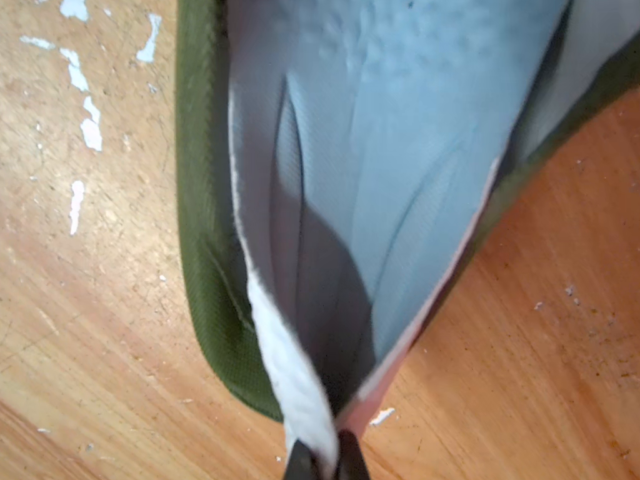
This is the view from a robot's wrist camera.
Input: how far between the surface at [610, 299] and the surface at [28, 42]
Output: 24.1 centimeters.
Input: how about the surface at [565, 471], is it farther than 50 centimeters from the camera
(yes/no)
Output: No.
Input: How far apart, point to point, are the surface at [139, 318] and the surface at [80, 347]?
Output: 2.6 centimeters.
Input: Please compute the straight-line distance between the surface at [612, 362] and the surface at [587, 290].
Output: 3.9 centimeters.
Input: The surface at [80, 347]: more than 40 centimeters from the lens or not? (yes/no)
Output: No.
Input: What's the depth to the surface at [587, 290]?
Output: 17.9 centimeters.
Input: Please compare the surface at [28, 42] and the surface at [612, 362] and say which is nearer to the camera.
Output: The surface at [28, 42].
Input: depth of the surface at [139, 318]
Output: 16.9 centimeters.
